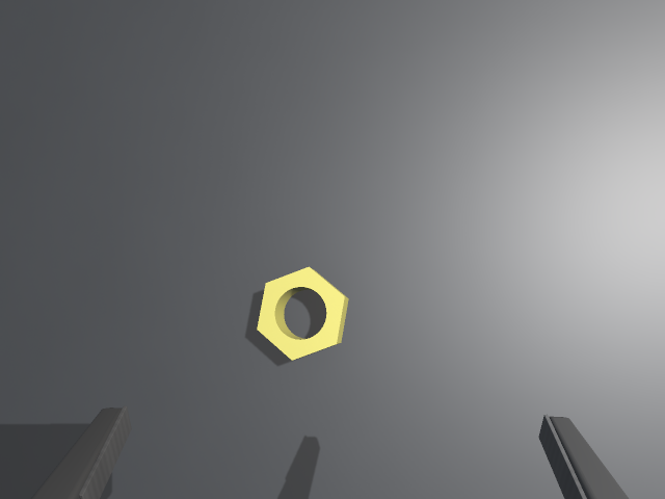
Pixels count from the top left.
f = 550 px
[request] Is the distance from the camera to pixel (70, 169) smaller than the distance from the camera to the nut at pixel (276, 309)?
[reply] No
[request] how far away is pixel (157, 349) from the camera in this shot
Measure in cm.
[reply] About 28.4 cm
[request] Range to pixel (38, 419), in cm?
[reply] About 28.7 cm
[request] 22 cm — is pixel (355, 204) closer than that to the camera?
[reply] No
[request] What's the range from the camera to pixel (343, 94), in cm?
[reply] About 29.1 cm
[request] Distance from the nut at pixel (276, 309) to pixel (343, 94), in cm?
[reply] About 11.9 cm
